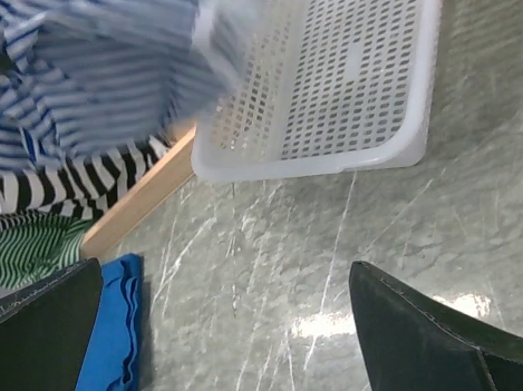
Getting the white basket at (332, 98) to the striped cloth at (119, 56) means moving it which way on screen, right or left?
left
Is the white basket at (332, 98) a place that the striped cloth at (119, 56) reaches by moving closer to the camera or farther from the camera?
farther
